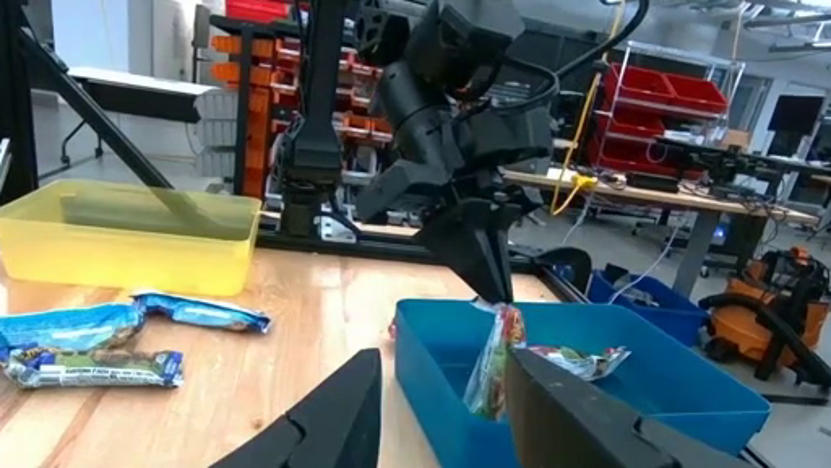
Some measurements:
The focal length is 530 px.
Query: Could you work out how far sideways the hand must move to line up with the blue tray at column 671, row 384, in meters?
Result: right 0.240 m
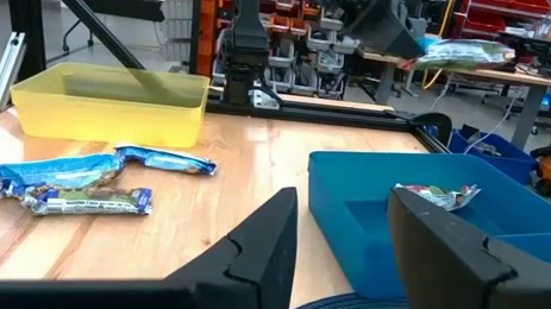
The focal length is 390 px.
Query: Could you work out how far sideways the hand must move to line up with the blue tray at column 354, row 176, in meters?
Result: right 0.048 m
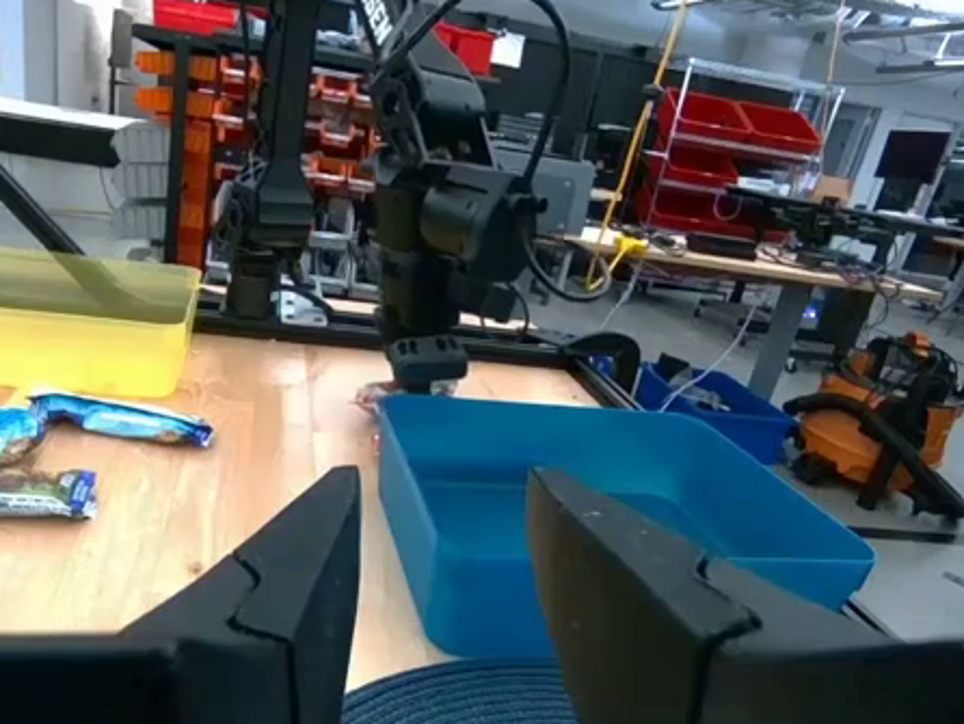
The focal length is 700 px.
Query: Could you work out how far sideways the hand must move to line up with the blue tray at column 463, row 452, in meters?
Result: right 0.050 m
